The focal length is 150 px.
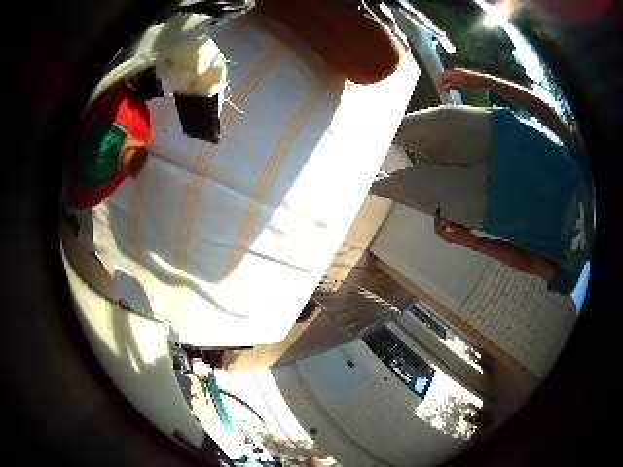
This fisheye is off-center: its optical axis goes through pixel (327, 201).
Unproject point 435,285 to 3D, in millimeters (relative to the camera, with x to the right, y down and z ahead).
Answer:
(994, 633, 1029)

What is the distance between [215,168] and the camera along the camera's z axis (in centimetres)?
11.1

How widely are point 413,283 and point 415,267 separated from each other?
180 millimetres

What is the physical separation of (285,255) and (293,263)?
2.0 centimetres

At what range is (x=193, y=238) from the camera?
11.8 centimetres

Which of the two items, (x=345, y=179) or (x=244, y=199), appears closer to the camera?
(x=244, y=199)

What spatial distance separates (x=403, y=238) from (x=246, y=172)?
1.582m

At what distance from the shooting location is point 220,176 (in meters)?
0.117

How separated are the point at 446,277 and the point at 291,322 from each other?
1.388m

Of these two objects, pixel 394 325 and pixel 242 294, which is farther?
pixel 394 325

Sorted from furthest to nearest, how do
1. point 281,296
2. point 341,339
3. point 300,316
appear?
point 341,339
point 300,316
point 281,296

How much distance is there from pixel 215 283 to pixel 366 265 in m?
1.861

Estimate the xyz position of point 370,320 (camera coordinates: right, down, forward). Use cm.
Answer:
(15.8, 35.7, 41.6)

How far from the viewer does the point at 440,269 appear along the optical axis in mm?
1033

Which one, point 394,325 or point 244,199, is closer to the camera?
point 244,199

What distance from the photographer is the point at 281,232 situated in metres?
0.173

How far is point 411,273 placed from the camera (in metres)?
1.232

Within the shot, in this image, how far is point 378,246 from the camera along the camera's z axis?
158.5 centimetres

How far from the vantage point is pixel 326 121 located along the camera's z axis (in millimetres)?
153

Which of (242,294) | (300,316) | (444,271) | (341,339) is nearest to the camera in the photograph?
(242,294)

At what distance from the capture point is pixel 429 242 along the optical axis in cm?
119.1

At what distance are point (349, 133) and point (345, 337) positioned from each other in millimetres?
3820

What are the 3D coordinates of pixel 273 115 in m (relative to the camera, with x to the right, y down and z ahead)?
(-0.050, -0.097, 0.122)
